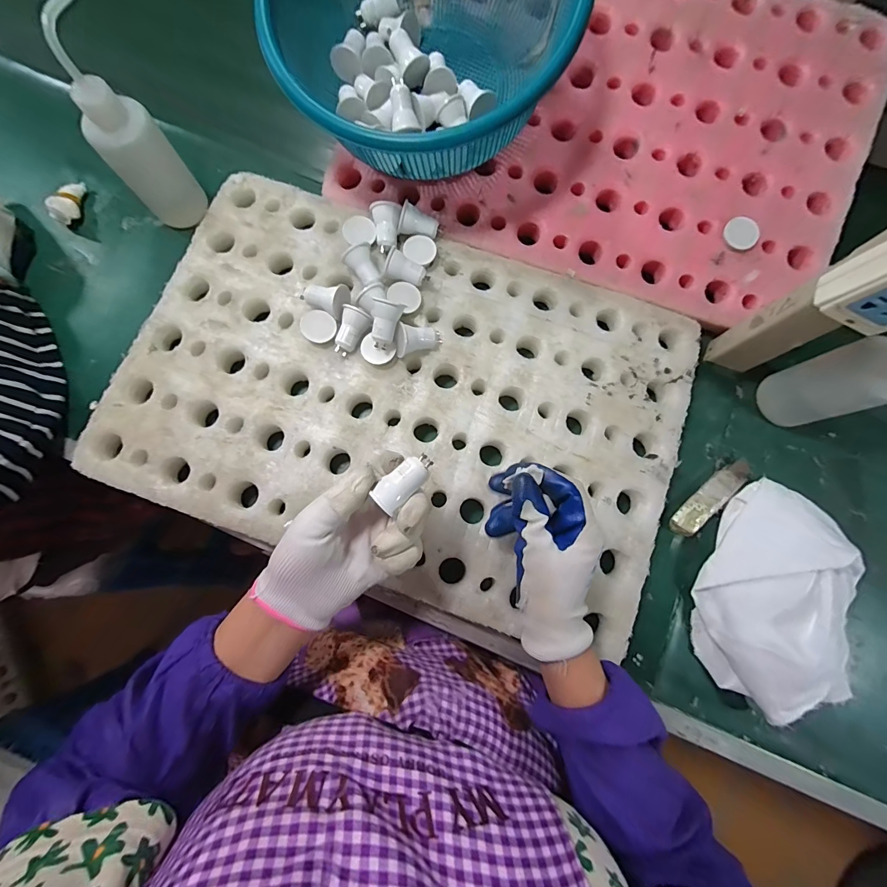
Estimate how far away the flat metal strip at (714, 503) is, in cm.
41.2
